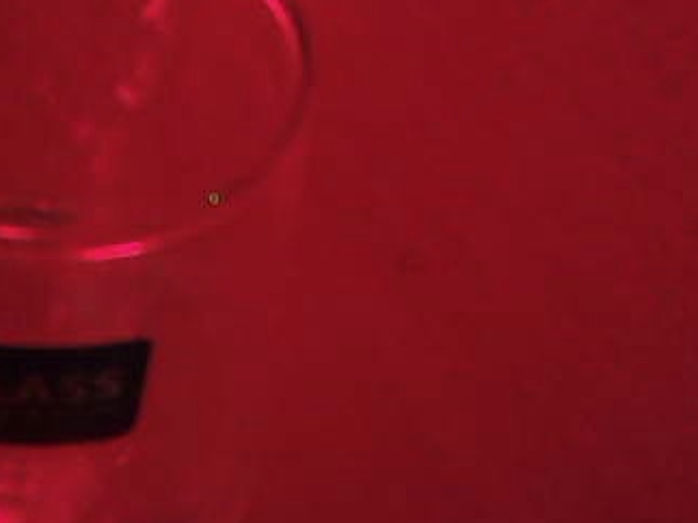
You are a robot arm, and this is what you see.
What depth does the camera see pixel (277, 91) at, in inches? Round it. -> Roughly 17in.
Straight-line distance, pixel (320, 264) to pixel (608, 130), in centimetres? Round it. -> Roughly 17cm in a straight line.
